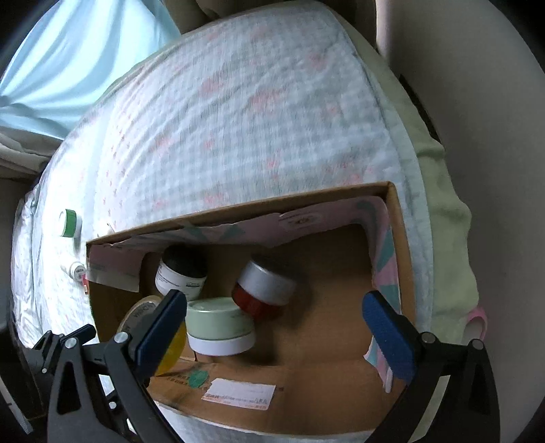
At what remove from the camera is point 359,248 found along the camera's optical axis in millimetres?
187

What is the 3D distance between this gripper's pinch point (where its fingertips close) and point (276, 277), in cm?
3.9

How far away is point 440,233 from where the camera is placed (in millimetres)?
176

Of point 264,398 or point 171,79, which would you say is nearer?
point 264,398

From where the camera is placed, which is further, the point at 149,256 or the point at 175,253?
the point at 149,256

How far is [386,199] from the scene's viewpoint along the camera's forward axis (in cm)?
10.8

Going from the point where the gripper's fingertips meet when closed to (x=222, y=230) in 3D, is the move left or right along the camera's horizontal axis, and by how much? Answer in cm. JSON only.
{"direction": "left", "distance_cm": 3.9}

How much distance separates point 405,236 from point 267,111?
0.716 feet

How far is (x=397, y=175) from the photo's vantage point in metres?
0.183

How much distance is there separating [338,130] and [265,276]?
17.3 cm

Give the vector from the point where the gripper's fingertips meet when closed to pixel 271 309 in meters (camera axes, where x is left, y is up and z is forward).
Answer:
(0.002, -0.034, 0.046)

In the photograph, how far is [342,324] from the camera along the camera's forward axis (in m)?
0.183

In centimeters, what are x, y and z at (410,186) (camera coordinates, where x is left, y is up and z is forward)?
(-14.4, 4.5, 18.1)

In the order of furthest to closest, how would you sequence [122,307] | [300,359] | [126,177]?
1. [126,177]
2. [122,307]
3. [300,359]

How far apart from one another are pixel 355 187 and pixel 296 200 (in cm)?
3.4

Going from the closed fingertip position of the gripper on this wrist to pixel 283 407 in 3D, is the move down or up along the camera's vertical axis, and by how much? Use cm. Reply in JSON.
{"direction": "down", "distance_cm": 10.5}

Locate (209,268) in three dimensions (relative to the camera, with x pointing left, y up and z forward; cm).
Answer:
(7.1, -4.3, 22.6)

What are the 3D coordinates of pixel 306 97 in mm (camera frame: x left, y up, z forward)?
(-42, 165, 222)

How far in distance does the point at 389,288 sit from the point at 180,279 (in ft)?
0.599

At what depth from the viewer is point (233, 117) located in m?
0.246

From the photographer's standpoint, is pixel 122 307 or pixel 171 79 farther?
pixel 171 79

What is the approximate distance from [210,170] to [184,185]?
4.2cm

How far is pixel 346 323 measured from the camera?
0.596 feet

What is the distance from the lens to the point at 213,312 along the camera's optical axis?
15.9cm

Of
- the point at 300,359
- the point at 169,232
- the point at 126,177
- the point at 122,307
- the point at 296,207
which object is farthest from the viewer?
the point at 126,177

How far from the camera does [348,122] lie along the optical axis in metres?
0.205

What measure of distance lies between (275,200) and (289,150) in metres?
0.127
